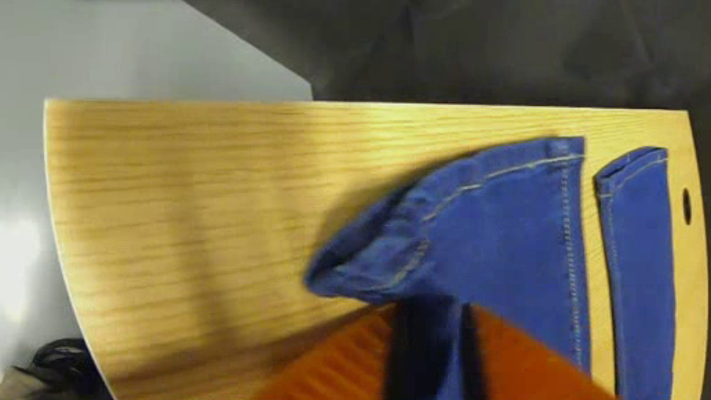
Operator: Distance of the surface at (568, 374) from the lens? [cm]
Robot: Its depth is about 9.6 cm.
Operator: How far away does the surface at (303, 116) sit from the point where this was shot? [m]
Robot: I'd say 0.133 m.
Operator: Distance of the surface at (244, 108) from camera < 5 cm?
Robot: No.
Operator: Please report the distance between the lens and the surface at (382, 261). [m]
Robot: I'd say 0.140 m.
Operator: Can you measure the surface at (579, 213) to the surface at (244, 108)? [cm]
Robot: Around 18.9 cm, point to point.
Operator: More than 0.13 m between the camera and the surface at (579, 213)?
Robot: Yes.
